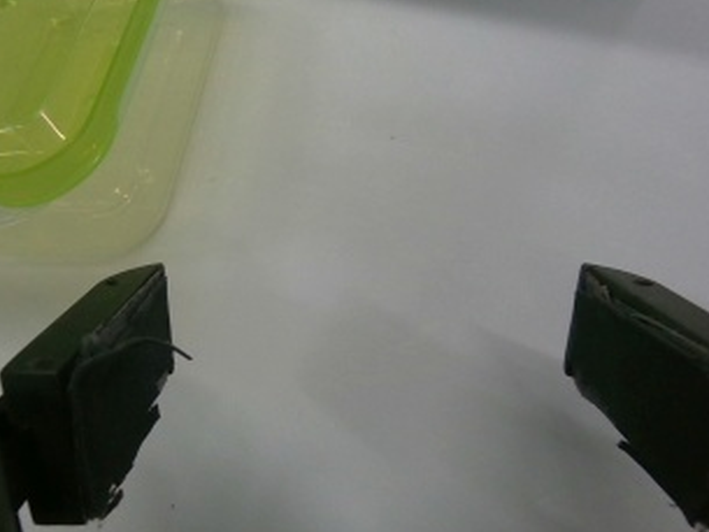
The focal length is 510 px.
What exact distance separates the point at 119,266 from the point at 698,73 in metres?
0.185

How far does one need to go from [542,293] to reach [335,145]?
7.7cm

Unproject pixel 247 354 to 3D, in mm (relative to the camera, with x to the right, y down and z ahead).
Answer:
(-29, 24, 134)

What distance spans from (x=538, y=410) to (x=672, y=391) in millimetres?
49

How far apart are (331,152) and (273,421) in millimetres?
85

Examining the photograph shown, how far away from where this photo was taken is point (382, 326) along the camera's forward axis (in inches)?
5.22

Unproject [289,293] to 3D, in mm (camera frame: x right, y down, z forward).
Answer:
(-18, 8, 140)

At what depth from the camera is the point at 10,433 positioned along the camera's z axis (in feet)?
0.202

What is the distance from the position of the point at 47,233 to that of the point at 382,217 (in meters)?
0.113

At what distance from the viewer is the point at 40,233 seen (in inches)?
6.47

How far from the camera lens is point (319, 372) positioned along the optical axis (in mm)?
129

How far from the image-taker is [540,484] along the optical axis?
0.367ft

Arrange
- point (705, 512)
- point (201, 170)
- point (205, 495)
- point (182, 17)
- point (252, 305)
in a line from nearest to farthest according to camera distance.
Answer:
point (705, 512), point (205, 495), point (252, 305), point (201, 170), point (182, 17)

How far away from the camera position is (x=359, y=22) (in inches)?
7.39

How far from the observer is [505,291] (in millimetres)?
133

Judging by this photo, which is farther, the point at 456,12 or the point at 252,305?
the point at 456,12

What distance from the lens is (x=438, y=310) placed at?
0.435 ft

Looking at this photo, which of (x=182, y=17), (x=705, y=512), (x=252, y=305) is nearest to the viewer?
(x=705, y=512)

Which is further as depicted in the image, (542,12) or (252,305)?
(542,12)

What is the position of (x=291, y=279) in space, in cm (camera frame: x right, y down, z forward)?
(-1.8, 0.4, 14.2)

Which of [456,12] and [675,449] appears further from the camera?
[456,12]

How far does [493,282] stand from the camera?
0.441 ft

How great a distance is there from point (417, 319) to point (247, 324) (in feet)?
0.151
